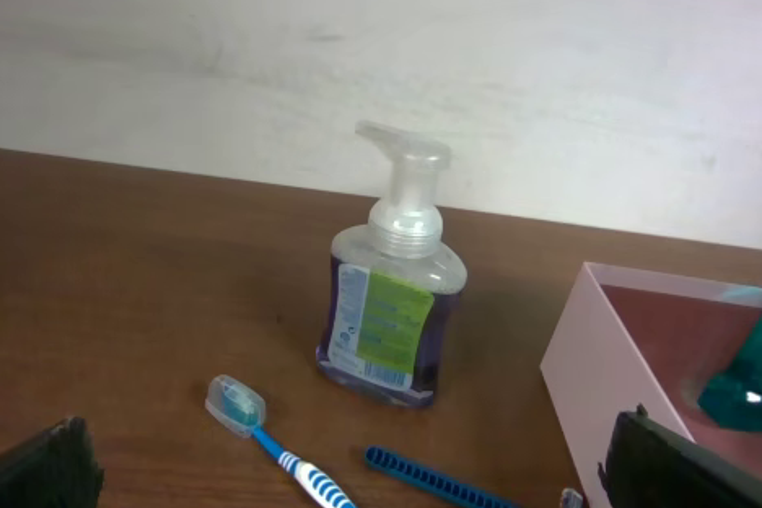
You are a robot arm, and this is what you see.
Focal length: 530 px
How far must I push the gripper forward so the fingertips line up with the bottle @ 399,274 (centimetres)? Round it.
About 19 centimetres along the axis.
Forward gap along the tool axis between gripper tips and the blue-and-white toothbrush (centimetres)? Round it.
About 16 centimetres along the axis.
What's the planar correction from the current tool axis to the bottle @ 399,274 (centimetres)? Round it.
Move the gripper 2 centimetres right and 6 centimetres down.
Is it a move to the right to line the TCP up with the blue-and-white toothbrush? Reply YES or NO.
NO.
